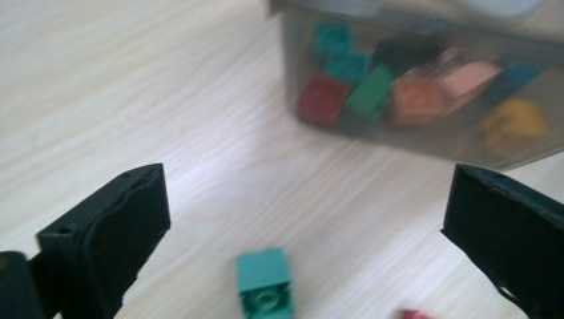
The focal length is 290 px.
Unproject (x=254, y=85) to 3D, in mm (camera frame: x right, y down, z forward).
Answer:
(-25, -67, 262)

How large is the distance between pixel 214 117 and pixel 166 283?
13.3 centimetres

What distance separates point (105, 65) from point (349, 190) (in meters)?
0.25

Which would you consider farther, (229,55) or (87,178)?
(229,55)

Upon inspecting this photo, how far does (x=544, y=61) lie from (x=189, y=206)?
0.703 ft

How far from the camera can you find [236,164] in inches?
9.05

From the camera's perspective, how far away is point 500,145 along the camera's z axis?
195mm

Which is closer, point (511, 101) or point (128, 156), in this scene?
point (511, 101)

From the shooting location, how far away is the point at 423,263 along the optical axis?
0.662 ft

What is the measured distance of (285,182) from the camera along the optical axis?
224 millimetres

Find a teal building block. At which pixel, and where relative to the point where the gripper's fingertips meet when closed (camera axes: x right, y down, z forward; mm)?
(264, 282), offset (-20, 66, 58)

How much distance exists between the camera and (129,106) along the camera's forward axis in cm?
25.0

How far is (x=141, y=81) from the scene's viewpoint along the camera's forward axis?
262mm

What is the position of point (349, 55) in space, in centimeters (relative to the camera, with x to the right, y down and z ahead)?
(3.6, -5.5, 15.3)

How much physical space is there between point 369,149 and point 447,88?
0.296 feet

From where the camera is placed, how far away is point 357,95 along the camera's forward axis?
0.600 ft

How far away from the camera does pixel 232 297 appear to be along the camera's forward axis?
0.19 meters

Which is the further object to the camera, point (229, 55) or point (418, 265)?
point (229, 55)
